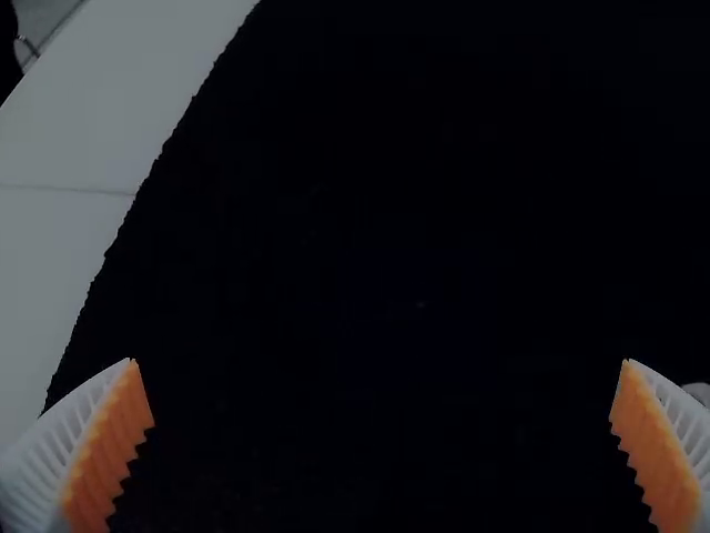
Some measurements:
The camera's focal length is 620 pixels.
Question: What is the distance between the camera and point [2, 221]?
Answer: roughly 29.9cm

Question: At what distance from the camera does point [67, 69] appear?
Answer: roughly 38.9cm

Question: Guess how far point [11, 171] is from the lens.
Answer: roughly 32.6cm

